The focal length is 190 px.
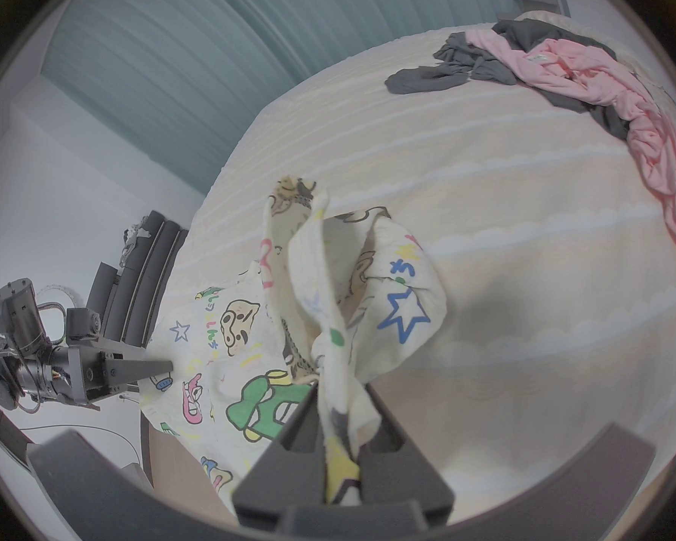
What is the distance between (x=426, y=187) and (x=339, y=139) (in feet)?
0.612

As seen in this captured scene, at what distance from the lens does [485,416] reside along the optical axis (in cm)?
7.7

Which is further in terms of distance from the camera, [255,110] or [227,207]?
[255,110]

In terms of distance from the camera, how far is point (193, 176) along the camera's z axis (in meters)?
1.629

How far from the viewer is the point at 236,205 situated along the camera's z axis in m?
0.364

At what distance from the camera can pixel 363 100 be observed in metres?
0.306

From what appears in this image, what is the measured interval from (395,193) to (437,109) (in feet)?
0.550

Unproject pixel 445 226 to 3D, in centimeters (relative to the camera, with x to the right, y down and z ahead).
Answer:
(8.3, -3.4, 13.8)

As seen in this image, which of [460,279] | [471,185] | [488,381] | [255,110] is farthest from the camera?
[255,110]

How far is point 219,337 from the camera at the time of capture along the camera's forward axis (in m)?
0.145

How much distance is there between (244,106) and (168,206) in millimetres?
1179

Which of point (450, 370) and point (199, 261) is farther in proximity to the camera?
point (199, 261)

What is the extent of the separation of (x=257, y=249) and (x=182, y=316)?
129mm

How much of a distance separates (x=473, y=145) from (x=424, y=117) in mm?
93

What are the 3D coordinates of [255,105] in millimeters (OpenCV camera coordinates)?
(-611, -1235, 1130)

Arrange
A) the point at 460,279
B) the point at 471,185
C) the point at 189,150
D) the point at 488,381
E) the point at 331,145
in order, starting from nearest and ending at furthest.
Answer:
the point at 488,381 → the point at 460,279 → the point at 471,185 → the point at 331,145 → the point at 189,150

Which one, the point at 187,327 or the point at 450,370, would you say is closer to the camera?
the point at 450,370

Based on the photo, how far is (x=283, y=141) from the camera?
397 mm

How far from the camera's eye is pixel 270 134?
1.639 ft

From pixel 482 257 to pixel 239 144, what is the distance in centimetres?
97.6

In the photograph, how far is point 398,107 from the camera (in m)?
0.241

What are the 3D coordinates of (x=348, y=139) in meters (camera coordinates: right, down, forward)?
(0.016, -0.196, 0.260)

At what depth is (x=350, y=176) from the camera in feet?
0.714
